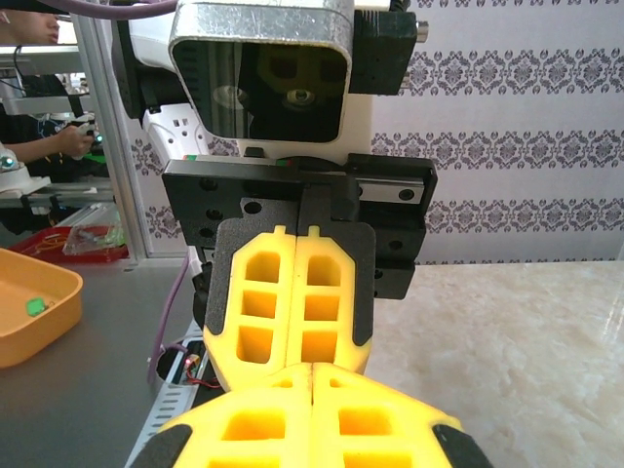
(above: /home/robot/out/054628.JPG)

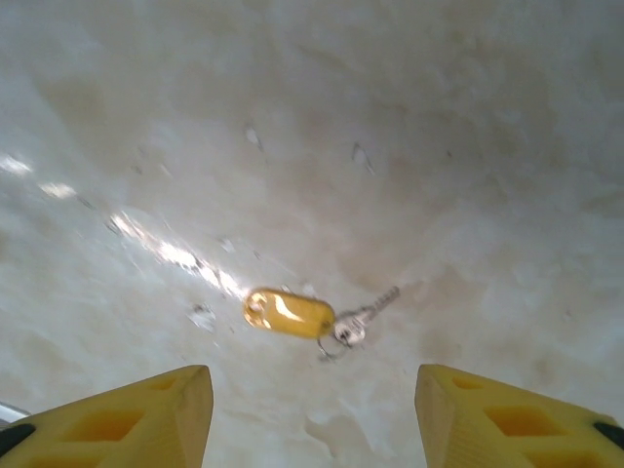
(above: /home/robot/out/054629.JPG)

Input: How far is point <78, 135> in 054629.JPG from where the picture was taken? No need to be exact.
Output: 0.17 metres
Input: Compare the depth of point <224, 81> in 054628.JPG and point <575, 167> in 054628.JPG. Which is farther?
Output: point <575, 167> in 054628.JPG
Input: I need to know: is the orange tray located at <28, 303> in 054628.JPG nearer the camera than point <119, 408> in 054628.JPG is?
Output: no
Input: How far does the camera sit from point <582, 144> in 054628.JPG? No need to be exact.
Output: 0.71 metres
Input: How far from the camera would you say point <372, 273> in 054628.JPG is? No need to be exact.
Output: 0.12 metres
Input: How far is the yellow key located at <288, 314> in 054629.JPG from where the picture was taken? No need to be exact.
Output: 0.20 metres
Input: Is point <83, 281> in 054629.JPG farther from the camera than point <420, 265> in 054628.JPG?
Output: no
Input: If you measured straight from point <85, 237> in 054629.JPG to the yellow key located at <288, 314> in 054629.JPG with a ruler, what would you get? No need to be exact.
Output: 0.11 metres
